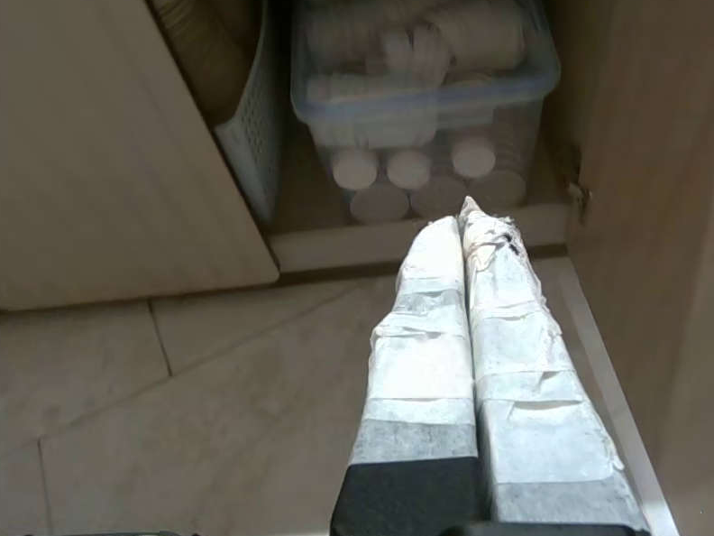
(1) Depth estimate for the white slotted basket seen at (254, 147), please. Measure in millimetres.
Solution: Approximately 765 mm.
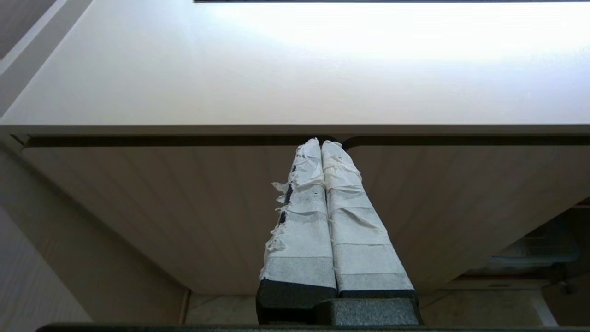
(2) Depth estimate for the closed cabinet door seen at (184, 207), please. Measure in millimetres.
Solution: Approximately 503 mm.
